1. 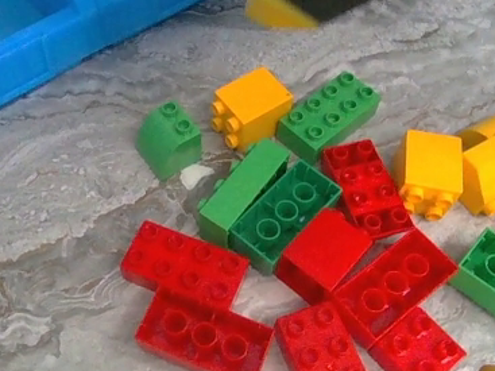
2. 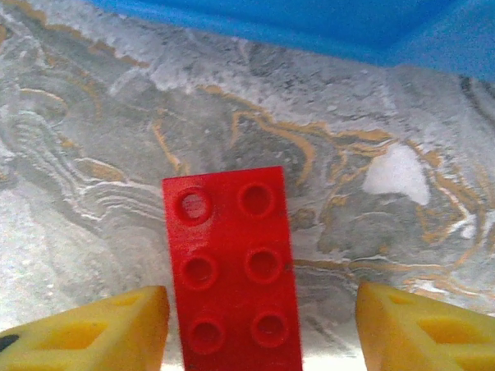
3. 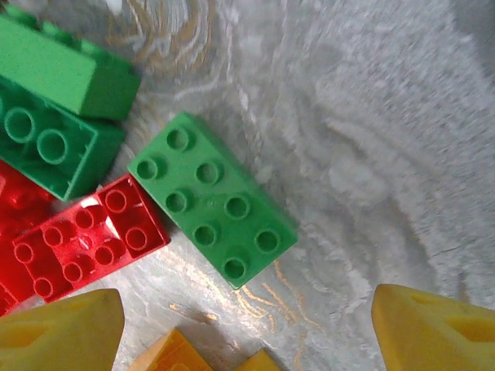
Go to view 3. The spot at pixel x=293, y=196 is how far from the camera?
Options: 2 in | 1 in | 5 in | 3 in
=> 5 in
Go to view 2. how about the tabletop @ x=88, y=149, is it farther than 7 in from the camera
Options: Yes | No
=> No
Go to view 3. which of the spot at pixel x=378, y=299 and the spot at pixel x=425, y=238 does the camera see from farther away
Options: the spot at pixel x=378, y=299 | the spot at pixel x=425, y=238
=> the spot at pixel x=425, y=238
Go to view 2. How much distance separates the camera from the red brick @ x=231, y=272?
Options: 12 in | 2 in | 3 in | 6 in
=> 3 in
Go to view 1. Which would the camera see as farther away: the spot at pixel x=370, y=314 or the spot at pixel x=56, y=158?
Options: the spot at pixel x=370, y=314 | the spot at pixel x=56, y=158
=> the spot at pixel x=56, y=158
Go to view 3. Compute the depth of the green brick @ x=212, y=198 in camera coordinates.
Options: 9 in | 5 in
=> 5 in
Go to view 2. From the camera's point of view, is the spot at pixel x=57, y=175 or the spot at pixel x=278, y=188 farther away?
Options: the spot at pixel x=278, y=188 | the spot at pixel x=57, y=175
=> the spot at pixel x=57, y=175
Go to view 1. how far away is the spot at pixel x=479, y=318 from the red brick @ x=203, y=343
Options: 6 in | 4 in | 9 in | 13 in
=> 6 in
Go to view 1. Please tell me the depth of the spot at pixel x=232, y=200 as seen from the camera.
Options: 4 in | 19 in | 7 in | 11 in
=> 11 in
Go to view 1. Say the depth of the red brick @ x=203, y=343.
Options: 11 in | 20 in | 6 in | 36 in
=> 11 in
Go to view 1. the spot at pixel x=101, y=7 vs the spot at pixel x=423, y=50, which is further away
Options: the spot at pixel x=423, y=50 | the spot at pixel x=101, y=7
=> the spot at pixel x=423, y=50
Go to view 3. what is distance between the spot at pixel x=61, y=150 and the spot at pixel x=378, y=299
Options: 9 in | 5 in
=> 5 in
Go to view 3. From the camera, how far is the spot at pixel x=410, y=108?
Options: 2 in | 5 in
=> 5 in
